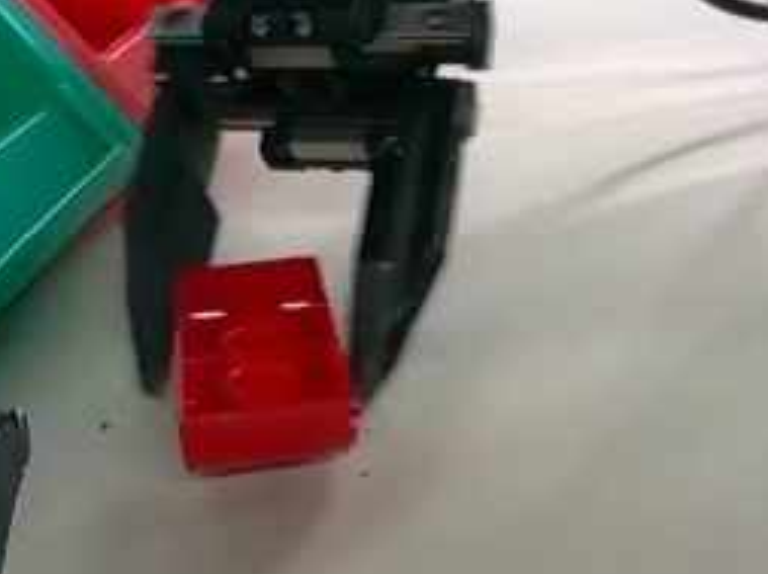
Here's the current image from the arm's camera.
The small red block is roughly 1.2 inches across.
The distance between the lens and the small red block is 8.7 inches.
